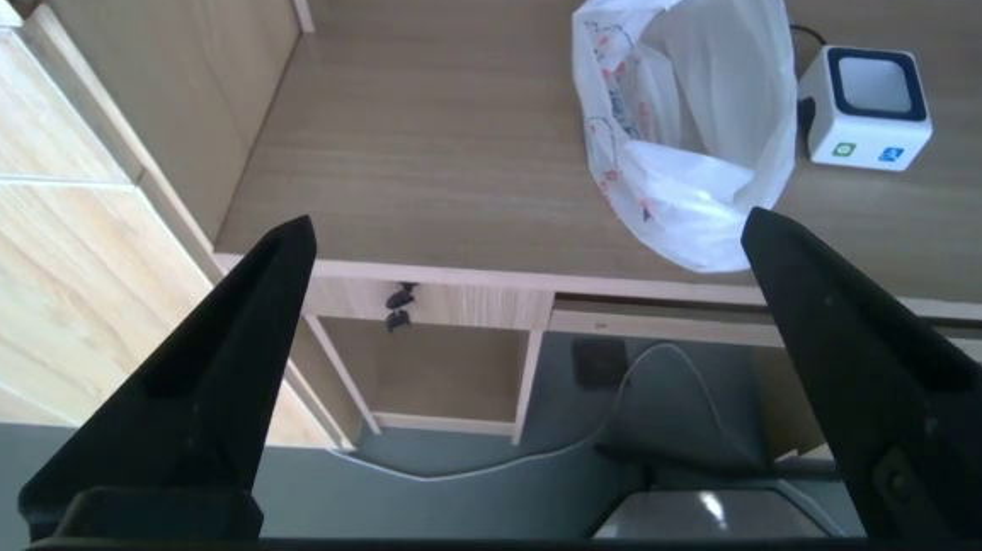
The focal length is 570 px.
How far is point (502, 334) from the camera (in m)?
1.132
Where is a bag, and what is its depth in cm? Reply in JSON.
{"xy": [685, 77], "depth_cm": 61.5}
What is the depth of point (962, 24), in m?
0.719
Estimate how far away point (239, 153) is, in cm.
57.1
